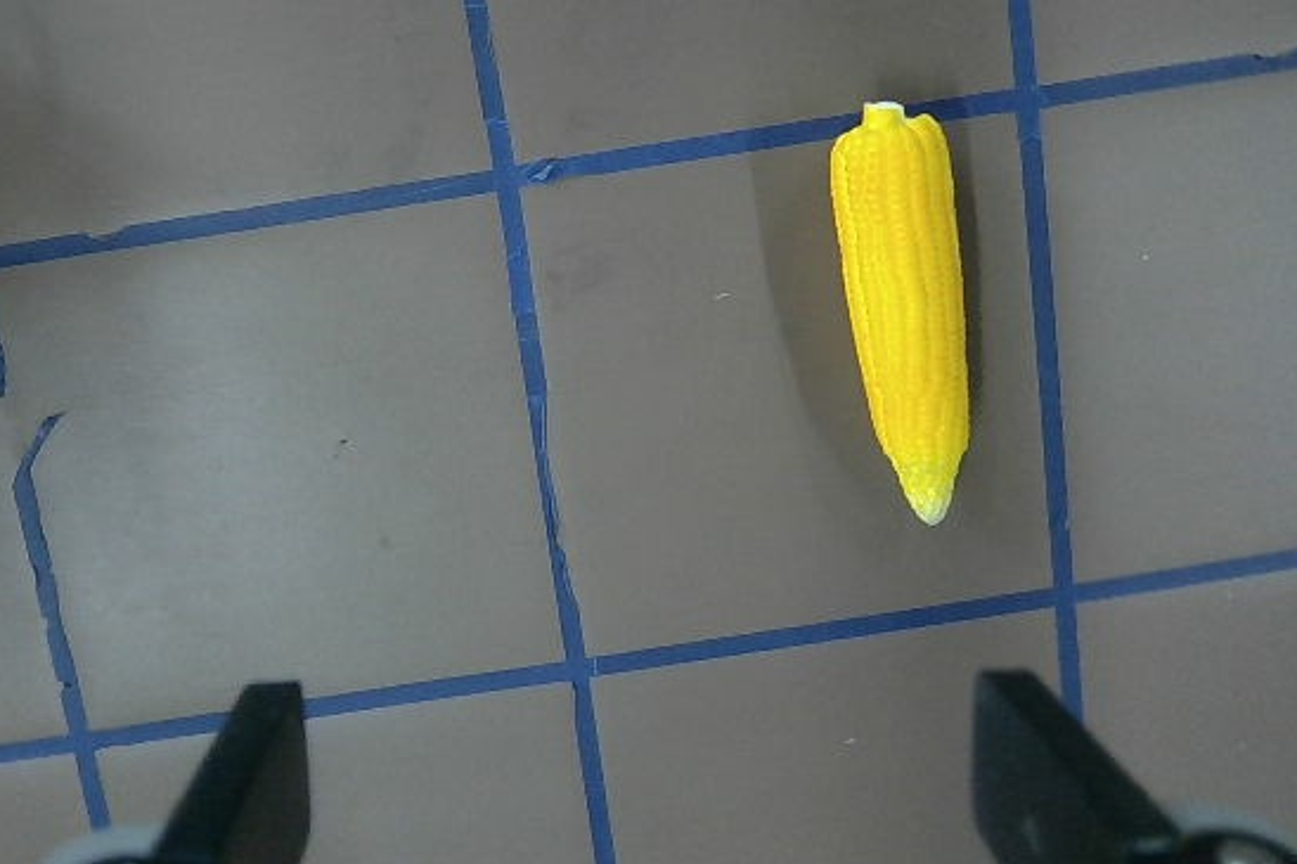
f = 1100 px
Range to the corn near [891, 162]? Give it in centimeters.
45.1 centimeters
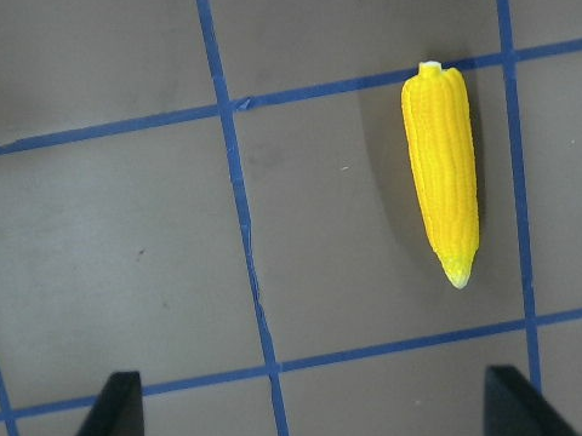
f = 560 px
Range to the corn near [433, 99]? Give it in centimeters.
42.1 centimeters
